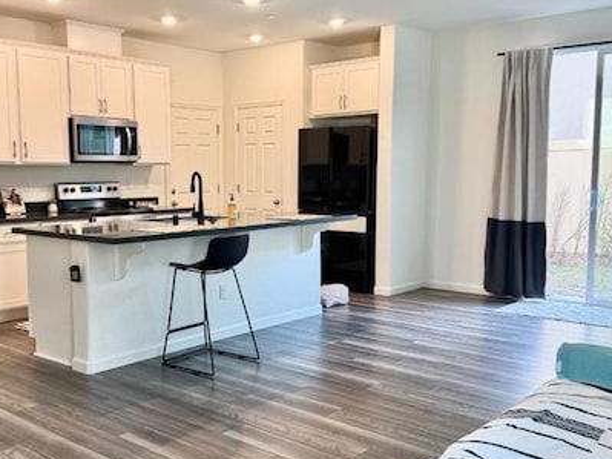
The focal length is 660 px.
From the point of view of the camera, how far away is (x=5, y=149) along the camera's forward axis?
5.41 m

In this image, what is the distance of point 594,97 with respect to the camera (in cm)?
624

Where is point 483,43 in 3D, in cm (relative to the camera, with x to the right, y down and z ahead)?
(175, -184, 677)

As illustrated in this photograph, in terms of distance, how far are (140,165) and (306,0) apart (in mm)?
2557

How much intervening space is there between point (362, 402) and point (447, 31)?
4.58 m

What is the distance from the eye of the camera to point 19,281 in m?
5.39

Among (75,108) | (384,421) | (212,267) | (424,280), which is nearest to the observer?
(384,421)

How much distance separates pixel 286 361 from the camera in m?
4.39

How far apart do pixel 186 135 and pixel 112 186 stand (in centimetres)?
121

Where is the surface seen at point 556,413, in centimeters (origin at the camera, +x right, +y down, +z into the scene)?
(81, 60, 224)

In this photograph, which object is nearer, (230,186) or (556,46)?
(556,46)

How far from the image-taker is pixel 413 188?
703 centimetres

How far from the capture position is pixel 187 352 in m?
4.54

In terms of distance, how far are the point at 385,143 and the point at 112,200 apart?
9.34 feet

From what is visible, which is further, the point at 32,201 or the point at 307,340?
the point at 32,201

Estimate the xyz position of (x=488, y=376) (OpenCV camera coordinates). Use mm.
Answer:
(1109, 902, 4152)

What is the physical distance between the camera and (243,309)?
5160 millimetres

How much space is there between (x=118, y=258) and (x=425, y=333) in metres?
2.47

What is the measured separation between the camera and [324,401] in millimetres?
3649

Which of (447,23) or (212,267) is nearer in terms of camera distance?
(212,267)

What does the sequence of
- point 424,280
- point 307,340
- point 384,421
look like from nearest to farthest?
1. point 384,421
2. point 307,340
3. point 424,280

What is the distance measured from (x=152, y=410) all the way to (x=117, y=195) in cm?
379

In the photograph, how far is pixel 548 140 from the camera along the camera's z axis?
6.43 meters
